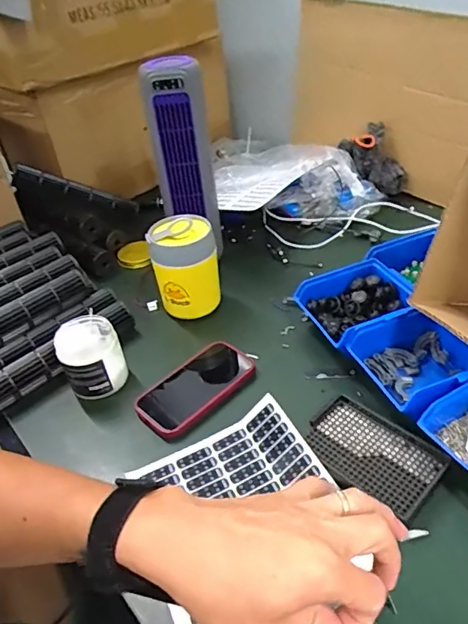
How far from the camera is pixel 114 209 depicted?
3.189 ft

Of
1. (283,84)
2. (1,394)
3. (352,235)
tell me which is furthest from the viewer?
(283,84)

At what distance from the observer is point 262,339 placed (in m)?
0.713

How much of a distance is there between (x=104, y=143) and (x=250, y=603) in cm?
93.5

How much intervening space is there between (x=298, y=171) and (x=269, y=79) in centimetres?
30.2

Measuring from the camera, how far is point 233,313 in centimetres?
77.4

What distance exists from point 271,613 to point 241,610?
16mm

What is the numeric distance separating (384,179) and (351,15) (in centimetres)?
29.0

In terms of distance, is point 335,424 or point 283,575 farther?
point 335,424

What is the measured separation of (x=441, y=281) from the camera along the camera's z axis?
0.571 meters

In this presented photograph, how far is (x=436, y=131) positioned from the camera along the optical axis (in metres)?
0.974

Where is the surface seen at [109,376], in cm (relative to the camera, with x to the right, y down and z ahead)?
(-15.7, 8.2, 62.8)

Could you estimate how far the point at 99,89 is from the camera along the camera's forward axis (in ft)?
2.973

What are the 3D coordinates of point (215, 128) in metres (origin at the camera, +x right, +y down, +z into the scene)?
(-0.048, -0.479, 1.297)

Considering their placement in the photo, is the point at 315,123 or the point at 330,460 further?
the point at 315,123

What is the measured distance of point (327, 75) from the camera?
99.2 centimetres

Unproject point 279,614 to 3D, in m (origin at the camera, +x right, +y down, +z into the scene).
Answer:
(0.025, 0.167, 0.274)

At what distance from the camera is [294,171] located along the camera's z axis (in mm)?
901

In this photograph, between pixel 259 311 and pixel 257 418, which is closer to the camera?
pixel 257 418

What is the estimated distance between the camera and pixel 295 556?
27.8 centimetres

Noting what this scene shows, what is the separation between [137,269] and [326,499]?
0.643 meters

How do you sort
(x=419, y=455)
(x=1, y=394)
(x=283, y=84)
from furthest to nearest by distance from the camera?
1. (x=283, y=84)
2. (x=1, y=394)
3. (x=419, y=455)

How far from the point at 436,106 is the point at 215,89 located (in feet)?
1.714
